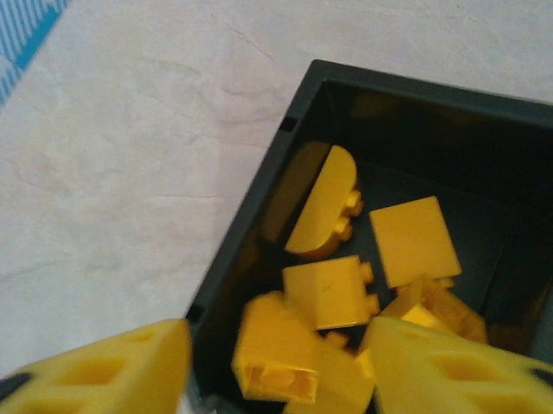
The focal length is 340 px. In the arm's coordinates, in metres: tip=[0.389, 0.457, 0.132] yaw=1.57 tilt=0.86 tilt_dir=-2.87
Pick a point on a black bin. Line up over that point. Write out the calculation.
Black bin: at (415, 87)
Going straight down, the gripper lands at: (325, 336)
Gap right in the picture ≈ 0.051 m
Gap up in the picture ≈ 0.093 m
Picture right, in the arm's axes = (cos(yaw), sin(yaw)) = (cos(1.57), sin(1.57)) = (0.001, 1.000)
Picture up, in the arm's axes = (-sin(yaw), cos(yaw)) = (-1.000, 0.001)
Move = gap right · picture right + gap up · picture up = 0.051 · (0.001, 1.000) + 0.093 · (-1.000, 0.001) = (-0.093, 0.051) m
Target = tip + move = (0.389, 0.457) + (-0.093, 0.051) = (0.296, 0.508) m
Length of the move = √((-0.093)² + 0.051²) = 0.106 m
Lined up already (within 0.02 m)? 0.106 ≥ 0.02, so no
